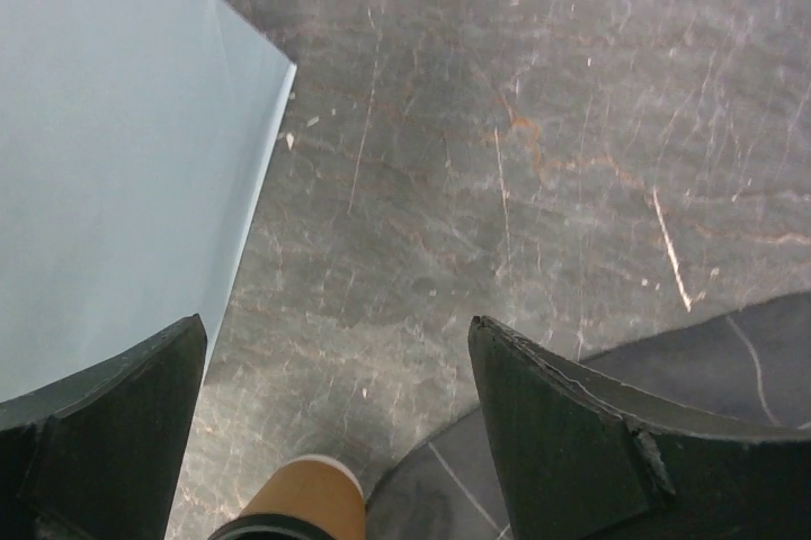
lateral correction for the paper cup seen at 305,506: left
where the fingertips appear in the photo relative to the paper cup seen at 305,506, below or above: above
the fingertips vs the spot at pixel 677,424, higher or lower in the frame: higher
